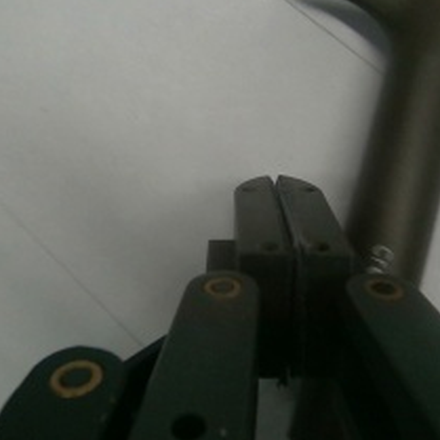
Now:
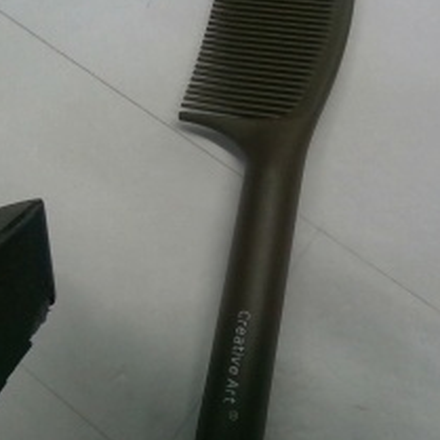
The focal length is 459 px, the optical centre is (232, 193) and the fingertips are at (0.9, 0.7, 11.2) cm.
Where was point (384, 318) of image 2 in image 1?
out of view
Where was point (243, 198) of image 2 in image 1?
[382, 98]
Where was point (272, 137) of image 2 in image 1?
[433, 14]
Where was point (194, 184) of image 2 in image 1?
[313, 75]
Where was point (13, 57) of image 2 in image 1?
out of view
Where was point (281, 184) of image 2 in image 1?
out of view
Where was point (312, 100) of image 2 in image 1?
out of view
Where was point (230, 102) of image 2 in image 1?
out of view
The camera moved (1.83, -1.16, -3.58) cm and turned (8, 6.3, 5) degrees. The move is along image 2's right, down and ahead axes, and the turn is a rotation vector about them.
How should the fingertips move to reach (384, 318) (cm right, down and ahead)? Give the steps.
Same point in image 1: out of view, so can't triangulate
Estimated depth: about 14.7 cm
Right of the camera = (x - centre x) * depth / focal length = (384 - 232) * 14.7 / 459 = 4.9 cm
Down from the camera = (y - centre y) * depth / focal length = (318 - 193) * 14.7 / 459 = 4.0 cm
Offset = (right, down, depth) - fingertips = (4.9, 4.0, 14.7) - (0.9, 0.7, 11.2) = (4.0, 3.3, 3.5) cm
Would closing now pinch that exact spot? no
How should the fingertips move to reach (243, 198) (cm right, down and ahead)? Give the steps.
Same point in image 1: (382, 98)
Lens distortion: small
Without the rotation = (382, 98) rotated by (-8, -6.3, -5) degrees = (320, 155)
Disparity in x = 320 - 243 = 77 px
Pixels from centre = 320 - 232 = 88 px
Depth = (focal length * move right - pixels from centre * move ahead) / disparity = (459 * 1.83 - 88 * (-3.58)) / 77 = (839.97 - (-315.04)) / 77 = 1155.01 / 77 = 15.0 cm
Right of the camera = (x - centre x) * depth / focal length = (243 - 232) * 15.0 / 459 = 0.4 cm
Down from the camera = (y - centre y) * depth / focal length = (198 - 193) * 15.0 / 459 = 0.2 cm
Offset = (right, down, depth) - fingertips = (0.4, 0.2, 15.0) - (0.9, 0.7, 11.2) = (-0.5, -0.5, 3.8) cm
Would closing now pinch that exact spot? no
